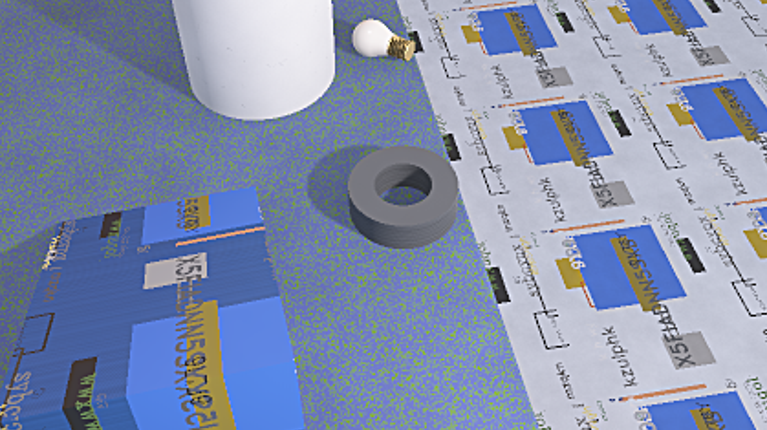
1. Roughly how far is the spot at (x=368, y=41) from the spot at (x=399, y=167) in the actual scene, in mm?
114
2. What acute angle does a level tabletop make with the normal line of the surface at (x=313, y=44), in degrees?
1
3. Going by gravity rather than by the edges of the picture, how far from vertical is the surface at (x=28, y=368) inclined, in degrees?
63
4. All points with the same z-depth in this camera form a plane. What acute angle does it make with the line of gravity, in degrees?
48
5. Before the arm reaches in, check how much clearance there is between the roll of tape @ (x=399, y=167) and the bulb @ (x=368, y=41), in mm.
89
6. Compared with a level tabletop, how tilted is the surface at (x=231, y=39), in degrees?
89
